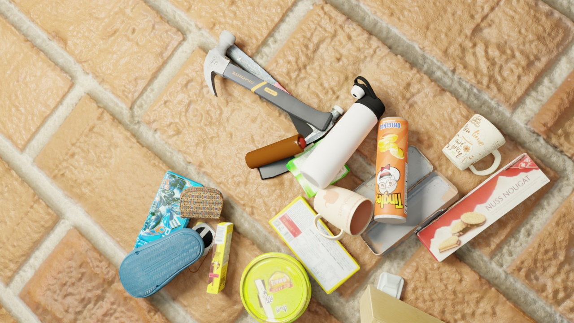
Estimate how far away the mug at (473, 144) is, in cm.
84.7
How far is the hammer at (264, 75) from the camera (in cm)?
93.4
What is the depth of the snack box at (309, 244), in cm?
89.0
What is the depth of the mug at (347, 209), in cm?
84.1
